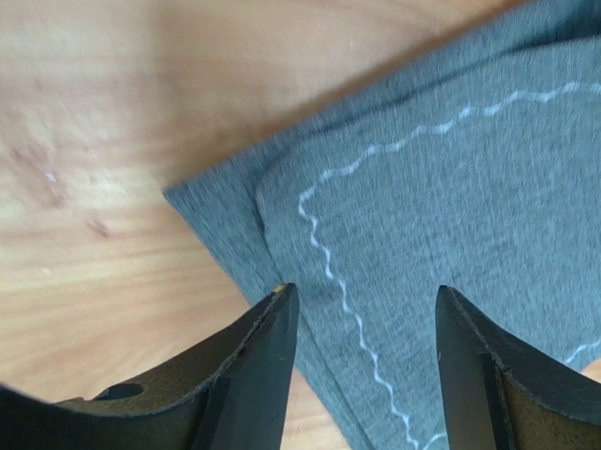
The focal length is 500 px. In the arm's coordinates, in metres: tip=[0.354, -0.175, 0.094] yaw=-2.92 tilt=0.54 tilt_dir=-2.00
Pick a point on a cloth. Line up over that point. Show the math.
Cloth: pixel (483, 178)
Spot straight below the gripper: (307, 206)
Gap right in the image ≈ 0.090 m
Gap up in the image ≈ 0.000 m
Image right, in the arm's axes = (cos(yaw), sin(yaw)) = (cos(-2.92), sin(-2.92)) = (-0.976, -0.220)
Image up, in the arm's axes = (-sin(yaw), cos(yaw)) = (0.220, -0.976)
Move = gap right · image right + gap up · image up = 0.090 · (-0.976, -0.220) + 0.000 · (0.220, -0.976) = (-0.088, -0.020) m
Target = tip + move = (0.354, -0.175) + (-0.088, -0.020) = (0.266, -0.195) m
Length of the move = √((-0.088)² + (-0.020)²) = 0.090 m
Lined up before moving (within 0.02 m)? 0.090 ≥ 0.02, so no
